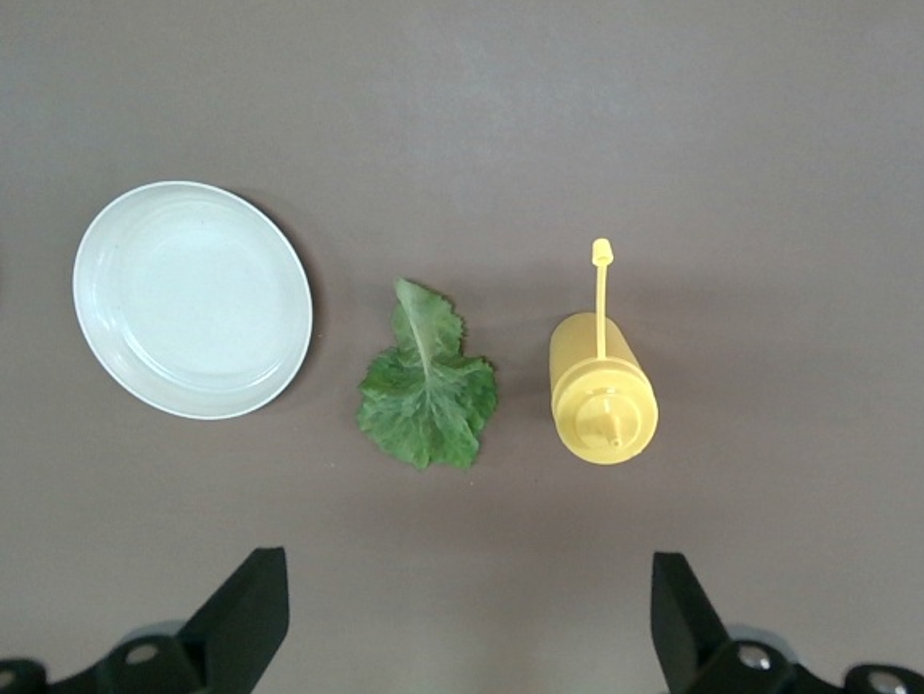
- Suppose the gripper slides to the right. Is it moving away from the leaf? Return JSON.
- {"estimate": true}
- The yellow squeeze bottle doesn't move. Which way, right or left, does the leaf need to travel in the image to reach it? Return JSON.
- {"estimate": "right"}
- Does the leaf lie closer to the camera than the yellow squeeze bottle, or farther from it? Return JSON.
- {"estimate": "farther"}
